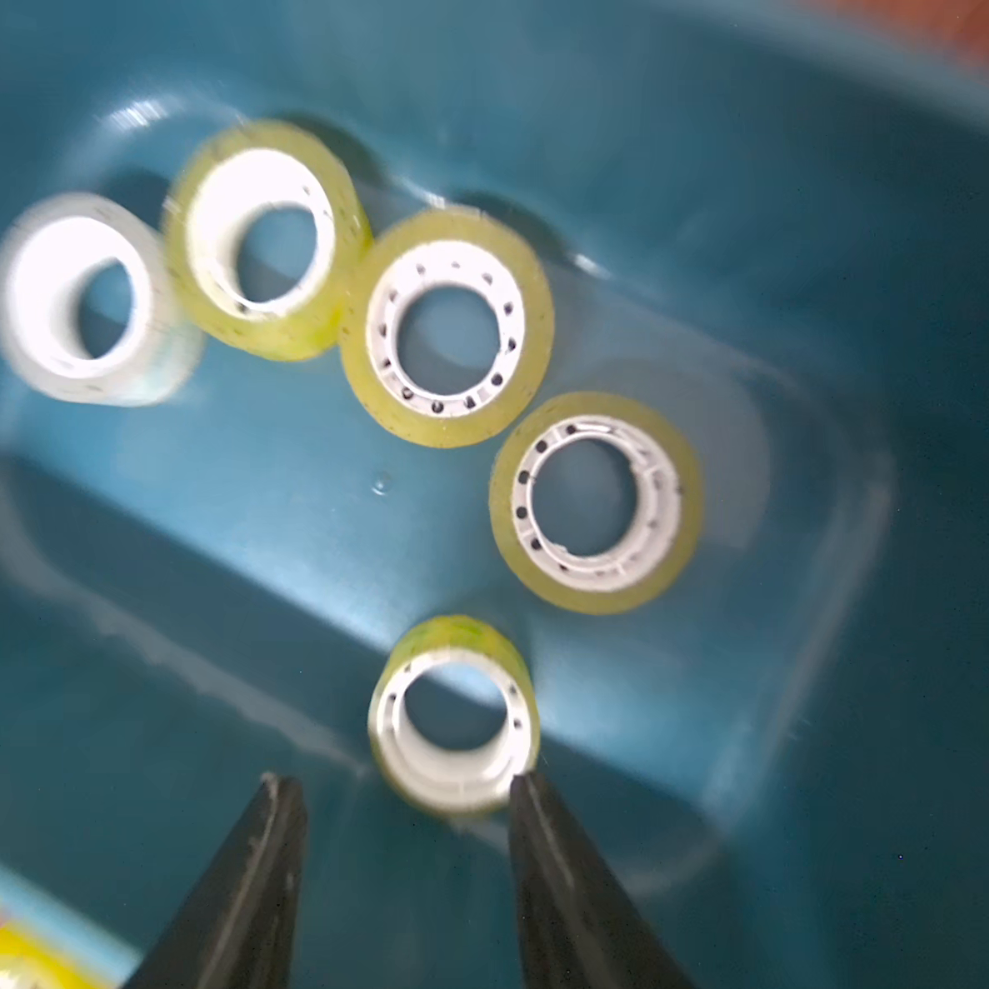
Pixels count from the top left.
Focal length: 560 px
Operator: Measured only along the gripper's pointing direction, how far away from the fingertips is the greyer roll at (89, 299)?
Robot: About 9.2 cm, forward only.
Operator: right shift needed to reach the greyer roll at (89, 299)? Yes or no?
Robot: no
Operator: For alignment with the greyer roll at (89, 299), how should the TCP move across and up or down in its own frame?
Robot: Move 8.9 cm left and 6.4 cm up.
